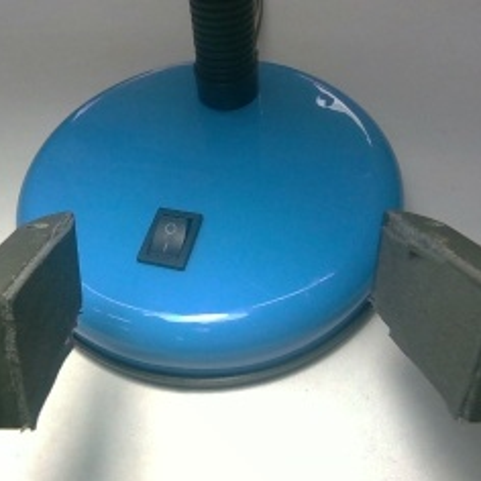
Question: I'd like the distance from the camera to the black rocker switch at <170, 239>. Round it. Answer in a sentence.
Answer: The depth of the black rocker switch at <170, 239> is 5 in.

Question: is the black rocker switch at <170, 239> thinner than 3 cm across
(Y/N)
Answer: Y.

